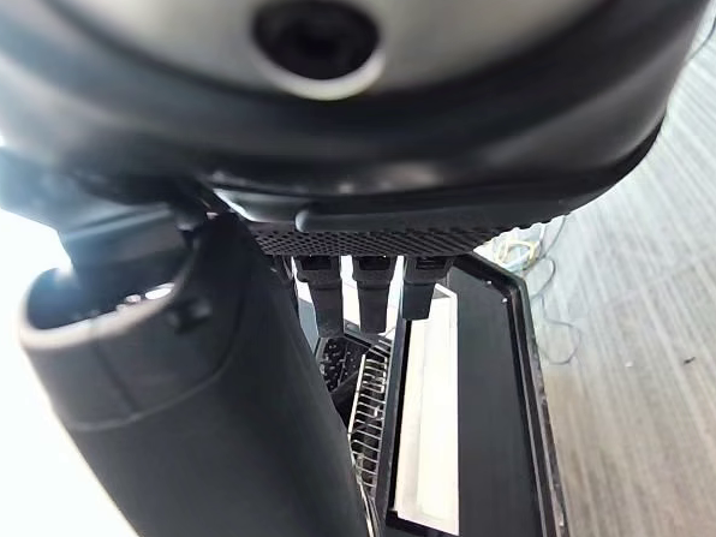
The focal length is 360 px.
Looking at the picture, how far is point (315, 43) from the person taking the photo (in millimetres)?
43

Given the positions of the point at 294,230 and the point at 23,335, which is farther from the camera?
the point at 294,230

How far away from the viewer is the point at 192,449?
0.052 meters

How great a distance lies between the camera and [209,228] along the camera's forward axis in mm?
55

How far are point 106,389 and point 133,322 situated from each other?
0.010 metres

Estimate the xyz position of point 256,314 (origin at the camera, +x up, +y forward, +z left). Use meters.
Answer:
(-0.007, 0.058, 0.016)

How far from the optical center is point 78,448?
0.050m

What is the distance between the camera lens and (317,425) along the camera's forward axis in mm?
69

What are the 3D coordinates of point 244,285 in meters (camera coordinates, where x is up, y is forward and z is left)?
(-0.003, 0.057, 0.018)

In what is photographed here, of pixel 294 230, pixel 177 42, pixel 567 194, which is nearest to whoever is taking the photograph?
pixel 177 42

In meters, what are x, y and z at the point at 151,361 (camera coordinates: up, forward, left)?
(-0.012, 0.047, 0.026)

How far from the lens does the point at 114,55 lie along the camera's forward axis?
0.041 m

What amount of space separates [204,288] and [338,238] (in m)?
0.041

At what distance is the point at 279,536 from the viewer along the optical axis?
0.217 ft

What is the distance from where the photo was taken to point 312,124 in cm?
4.9

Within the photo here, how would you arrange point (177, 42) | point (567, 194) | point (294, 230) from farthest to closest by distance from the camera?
point (294, 230) > point (567, 194) > point (177, 42)

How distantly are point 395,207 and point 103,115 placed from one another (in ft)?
0.141

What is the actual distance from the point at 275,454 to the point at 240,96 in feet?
0.178

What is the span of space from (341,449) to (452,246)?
5.5cm

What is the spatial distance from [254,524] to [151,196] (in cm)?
5.4

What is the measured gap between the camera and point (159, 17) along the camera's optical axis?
0.039 metres

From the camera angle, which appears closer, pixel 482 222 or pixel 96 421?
pixel 96 421

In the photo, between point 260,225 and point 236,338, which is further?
point 260,225
